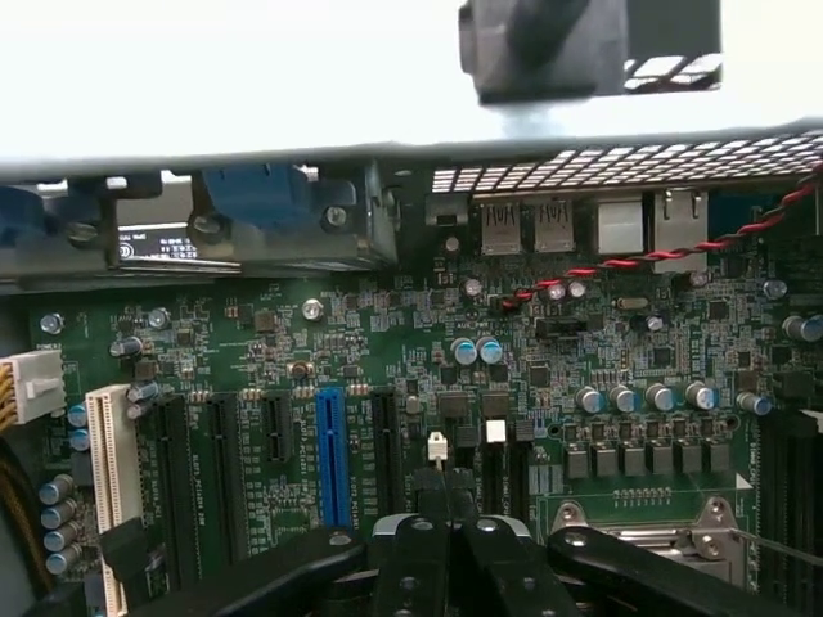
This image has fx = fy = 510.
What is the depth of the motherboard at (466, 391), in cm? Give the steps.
Actual size: about 28.7 cm
Edge pixels: (48, 442), (791, 352)
Size in the image = sqrt((791 - 48)^2 + (442 - 352)^2) = 748 px
Depth = focal length * actual size / size in the image = 510 * 28.7 / 748 = 19.6 cm
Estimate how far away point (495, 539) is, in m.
0.098
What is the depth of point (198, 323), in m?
0.192
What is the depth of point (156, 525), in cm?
19.6
